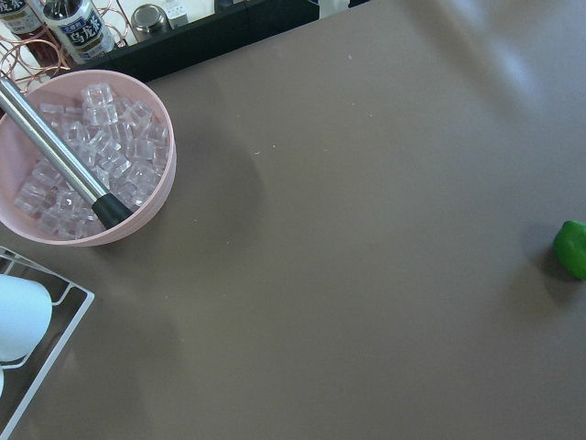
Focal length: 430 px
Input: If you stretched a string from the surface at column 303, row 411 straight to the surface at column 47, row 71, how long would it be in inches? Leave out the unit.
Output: 22.3
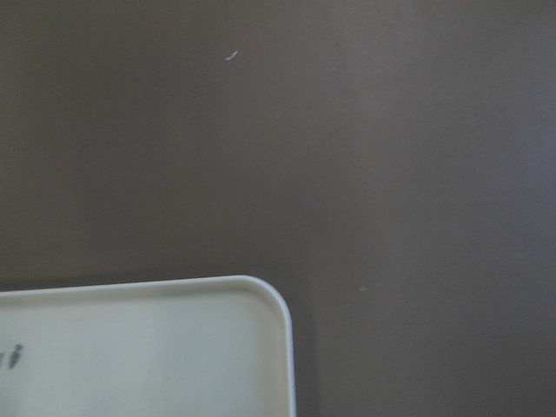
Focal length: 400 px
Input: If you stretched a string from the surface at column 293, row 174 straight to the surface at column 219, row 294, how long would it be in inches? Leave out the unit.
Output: 4.0
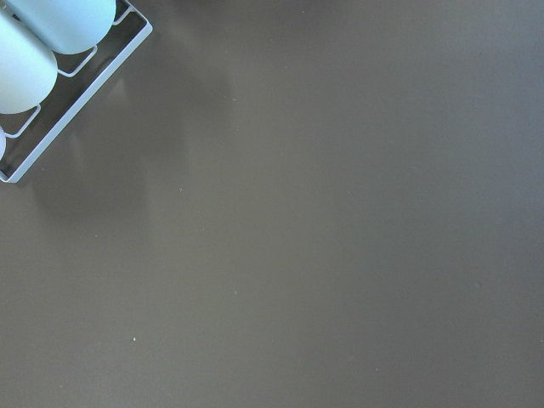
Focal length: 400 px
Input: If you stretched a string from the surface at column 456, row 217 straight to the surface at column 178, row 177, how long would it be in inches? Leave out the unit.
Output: 11.6
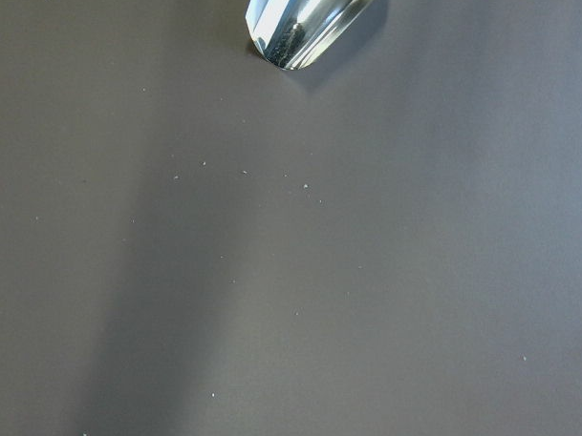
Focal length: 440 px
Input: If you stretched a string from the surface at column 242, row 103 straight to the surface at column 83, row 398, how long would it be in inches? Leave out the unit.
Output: 11.1
